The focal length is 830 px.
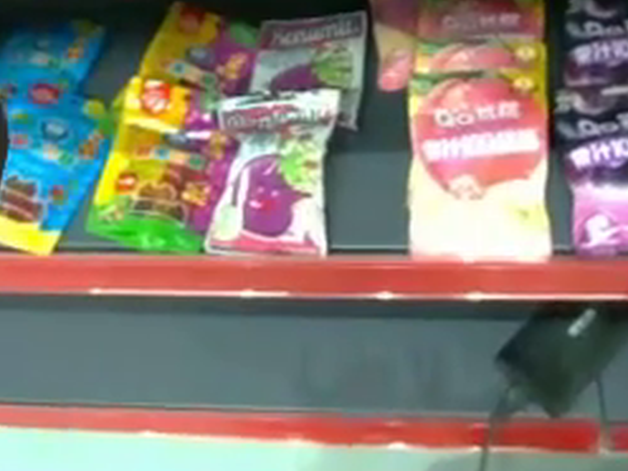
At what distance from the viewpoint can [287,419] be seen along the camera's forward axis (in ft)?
3.439

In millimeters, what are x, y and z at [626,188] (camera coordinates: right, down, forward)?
(251, -38, 680)

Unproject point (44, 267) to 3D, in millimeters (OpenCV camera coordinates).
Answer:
(-257, 31, 781)

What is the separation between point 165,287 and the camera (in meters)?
0.769

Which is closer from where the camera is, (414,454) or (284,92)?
(284,92)

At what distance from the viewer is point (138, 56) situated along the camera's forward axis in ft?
2.647

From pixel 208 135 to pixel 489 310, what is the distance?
0.474m

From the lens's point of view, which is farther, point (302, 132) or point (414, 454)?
point (414, 454)

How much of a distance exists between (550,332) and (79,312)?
61.1cm

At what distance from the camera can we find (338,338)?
42.16 inches

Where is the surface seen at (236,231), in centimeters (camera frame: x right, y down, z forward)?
(-6.7, -0.2, 71.2)

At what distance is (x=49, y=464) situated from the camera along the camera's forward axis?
44.72 inches

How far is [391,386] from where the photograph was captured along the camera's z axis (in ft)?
3.418

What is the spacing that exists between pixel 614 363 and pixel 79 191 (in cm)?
67.1

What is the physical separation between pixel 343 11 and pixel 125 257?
1.041 feet

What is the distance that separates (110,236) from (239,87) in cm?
18.2

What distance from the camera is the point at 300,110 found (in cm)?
73.4

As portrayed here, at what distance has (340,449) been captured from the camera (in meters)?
1.091

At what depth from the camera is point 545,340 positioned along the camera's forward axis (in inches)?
39.81

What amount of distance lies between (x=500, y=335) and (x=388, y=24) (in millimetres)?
447

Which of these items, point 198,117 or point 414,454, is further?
point 414,454
